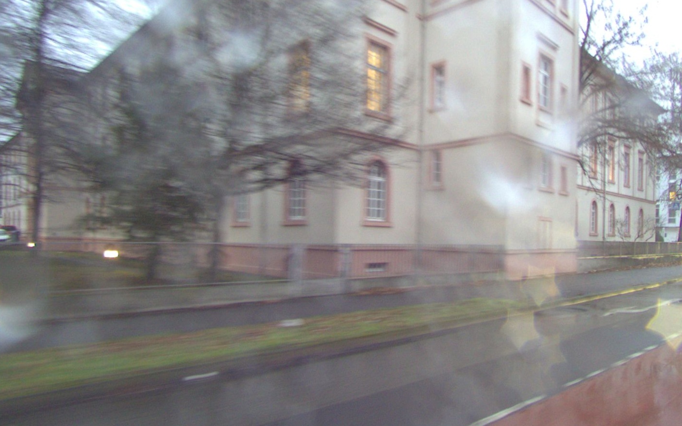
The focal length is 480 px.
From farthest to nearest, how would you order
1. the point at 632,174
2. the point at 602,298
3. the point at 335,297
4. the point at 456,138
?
the point at 632,174, the point at 456,138, the point at 602,298, the point at 335,297

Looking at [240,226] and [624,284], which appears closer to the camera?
[624,284]

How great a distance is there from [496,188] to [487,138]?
5.62ft

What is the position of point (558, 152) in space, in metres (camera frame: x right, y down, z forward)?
(8.40, -2.25, 18.38)

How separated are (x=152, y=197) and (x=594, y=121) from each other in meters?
20.7

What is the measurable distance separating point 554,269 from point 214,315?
1426cm

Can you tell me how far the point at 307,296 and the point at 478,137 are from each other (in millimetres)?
9249

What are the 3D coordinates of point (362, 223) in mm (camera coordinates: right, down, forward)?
(744, 352, 16470)

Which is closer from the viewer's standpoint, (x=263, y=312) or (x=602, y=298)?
(x=263, y=312)

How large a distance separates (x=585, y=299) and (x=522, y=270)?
3.90m

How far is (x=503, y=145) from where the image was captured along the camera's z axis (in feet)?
52.9

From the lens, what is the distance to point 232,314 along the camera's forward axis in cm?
857

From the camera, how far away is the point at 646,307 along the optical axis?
35.6ft

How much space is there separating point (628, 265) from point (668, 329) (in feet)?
57.7

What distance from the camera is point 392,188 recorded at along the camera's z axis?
57.6 feet

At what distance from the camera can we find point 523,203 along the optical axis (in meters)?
16.4

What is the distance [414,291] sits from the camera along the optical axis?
12.2m

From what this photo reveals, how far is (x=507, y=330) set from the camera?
15658mm

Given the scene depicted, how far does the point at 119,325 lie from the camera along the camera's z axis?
295 inches

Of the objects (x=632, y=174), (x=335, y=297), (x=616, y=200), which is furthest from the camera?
(x=632, y=174)

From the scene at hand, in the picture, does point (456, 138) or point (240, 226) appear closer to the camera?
point (456, 138)

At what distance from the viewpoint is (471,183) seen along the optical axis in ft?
55.6

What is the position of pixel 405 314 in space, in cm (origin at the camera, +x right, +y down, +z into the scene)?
(118, 178, 864)
